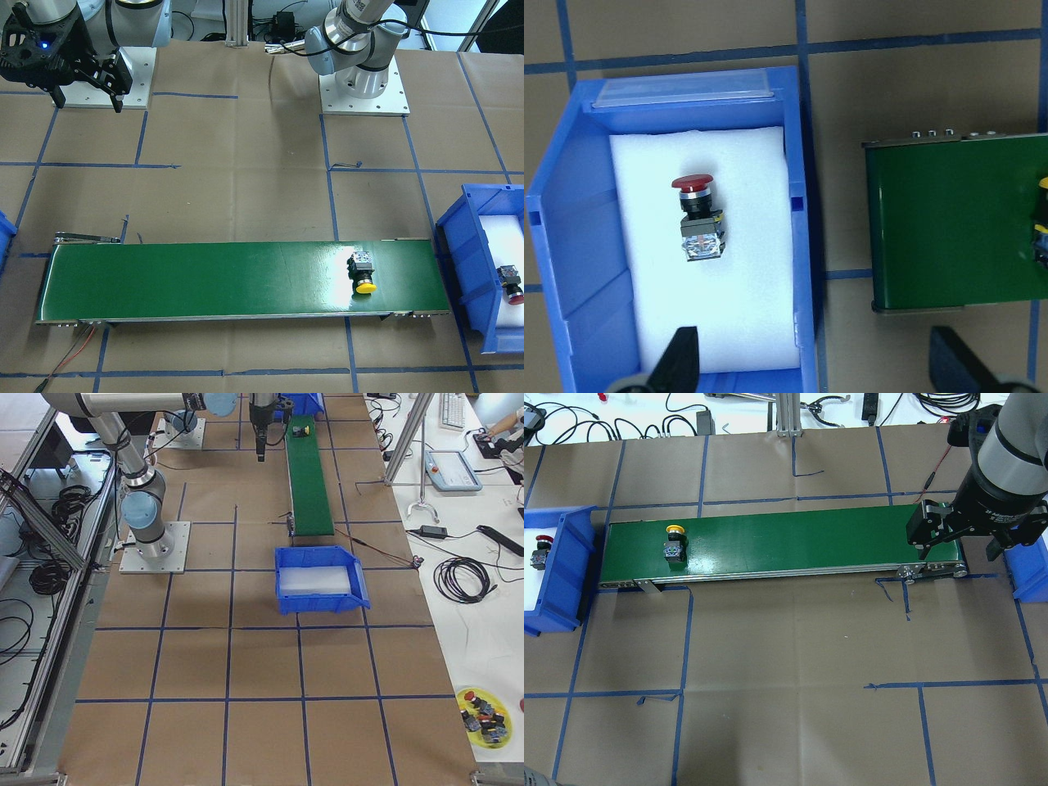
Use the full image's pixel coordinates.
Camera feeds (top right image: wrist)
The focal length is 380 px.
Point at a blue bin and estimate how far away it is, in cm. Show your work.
Position in the image: (802, 245)
Edges: (533, 244), (808, 229)
Size in pixels = sqrt((808 - 533)**2 + (244 - 229)**2) = 275 px
True size ~ 20.1 cm
Depth = focal length * true size / size in pixels = 380 * 20.1 / 275 = 27.8 cm
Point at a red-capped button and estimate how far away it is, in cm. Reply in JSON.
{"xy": [701, 217], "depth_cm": 35.2}
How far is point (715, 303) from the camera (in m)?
0.392
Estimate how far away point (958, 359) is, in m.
0.121
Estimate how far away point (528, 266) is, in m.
0.425
